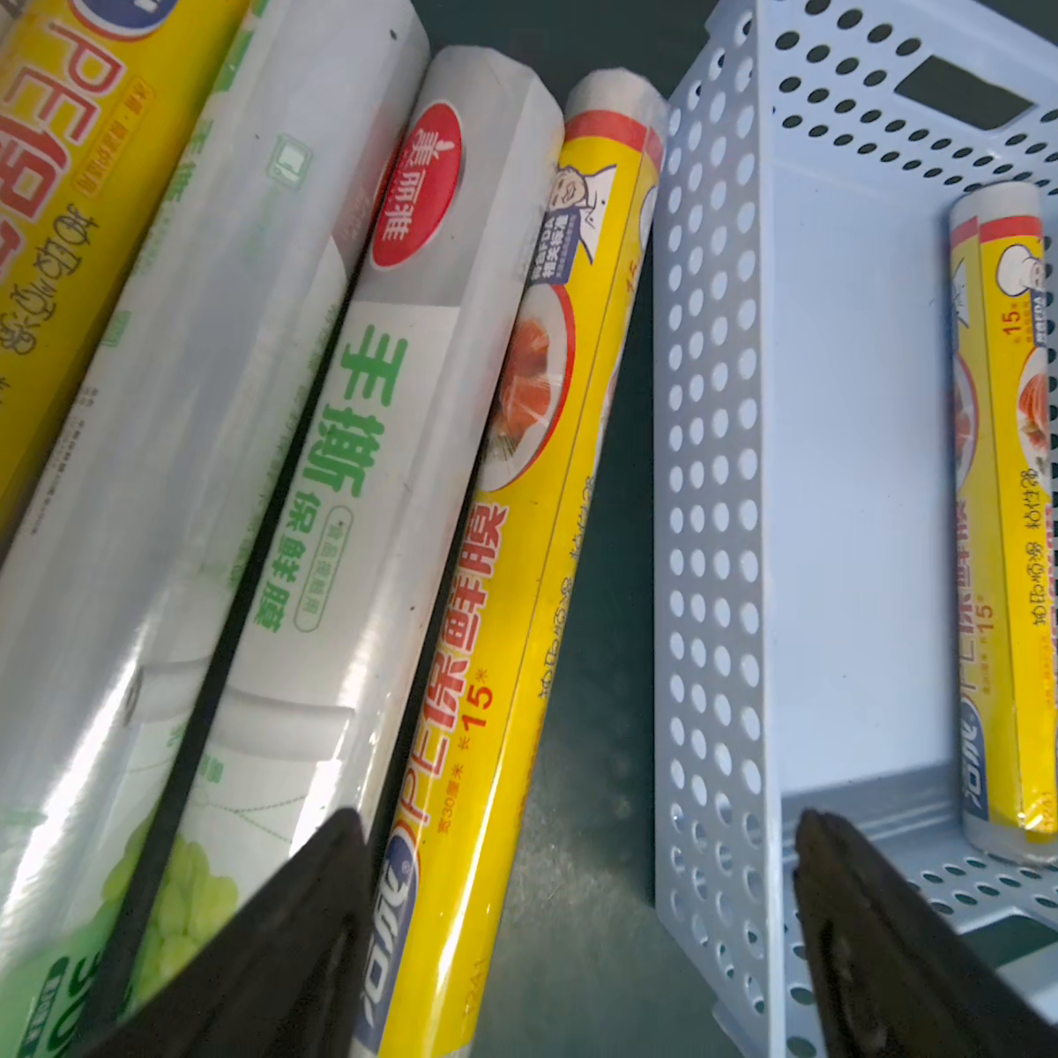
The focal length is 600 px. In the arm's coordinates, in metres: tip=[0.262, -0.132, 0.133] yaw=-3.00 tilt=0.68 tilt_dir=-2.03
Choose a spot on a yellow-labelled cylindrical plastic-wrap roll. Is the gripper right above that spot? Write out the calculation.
Yellow-labelled cylindrical plastic-wrap roll: at (1002, 424)
Where the gripper would land: (468, 718)
Offset right in the picture ~ 0.258 m
Offset up in the picture ~ 0.103 m
Picture right, in the arm's axes = (cos(yaw), sin(yaw)) = (cos(-3.00), sin(-3.00)) = (-0.990, -0.141)
Picture up, in the arm's axes = (-sin(yaw), cos(yaw)) = (0.141, -0.990)
Move = offset right * picture right + offset up * picture up = 0.258 * (-0.990, -0.141) + 0.103 * (0.141, -0.990) = (-0.241, -0.138) m
New position = tip + move = (0.262, -0.132) + (-0.241, -0.138) = (0.021, -0.270) m
Distance to move = sqrt((-0.241)**2 + (-0.138)**2) = 0.278 m
Lined up (within 0.02 m)? 0.278 >= 0.02, so no
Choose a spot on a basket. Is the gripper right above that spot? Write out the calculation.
Basket: at (820, 167)
Where the gripper would land: (468, 718)
Offset right in the picture ~ 0.173 m
Offset up in the picture ~ 0.218 m
Picture right, in the arm's axes = (cos(yaw), sin(yaw)) = (cos(-3.00), sin(-3.00)) = (-0.990, -0.141)
Picture up, in the arm's axes = (-sin(yaw), cos(yaw)) = (0.141, -0.990)
Move = offset right * picture right + offset up * picture up = 0.173 * (-0.990, -0.141) + 0.218 * (0.141, -0.990) = (-0.141, -0.240) m
New position = tip + move = (0.262, -0.132) + (-0.141, -0.240) = (0.121, -0.372) m
Distance to move = sqrt((-0.141)**2 + (-0.240)**2) = 0.278 m
Lined up (within 0.02 m)? 0.278 >= 0.02, so no
